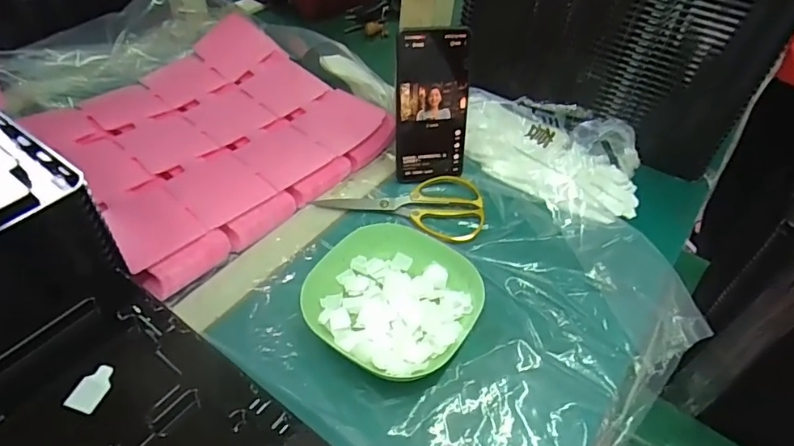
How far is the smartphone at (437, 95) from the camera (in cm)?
53.2
